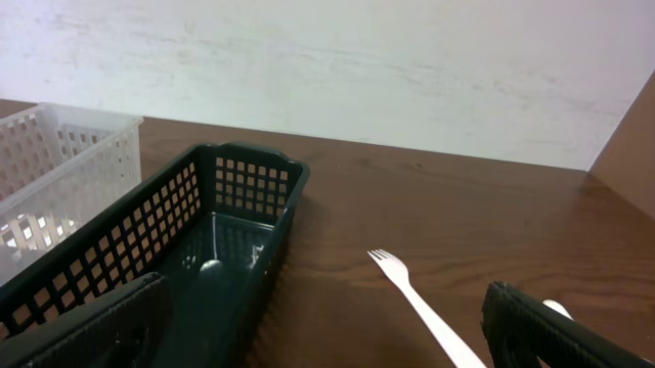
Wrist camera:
**Question:** In your own frame, how far and which ways do you need to move to touch the white fork? Tell me briefly.
**Answer:** Should be 113 millimetres to the right, 173 millimetres down and 120 millimetres forward.

**Question:** what's the side-to-side gap from the fingers to the white basket at pixel (69,146)
Tell me briefly.
**Answer:** I'd say 304 millimetres to the left.

**Question:** Does the black basket at pixel (197,228) lie left or right of the jaws? Tell me briefly.
**Answer:** The black basket at pixel (197,228)? left.

**Question:** How far off is the black basket at pixel (197,228) from whoever took this picture? Tell me briefly.
**Answer:** Maybe 363 millimetres.

**Question:** Does the TCP fall short of the white basket at pixel (69,146) after 200 millimetres along its heading? Write 1 for yes and 0 for no.
**Answer:** 1

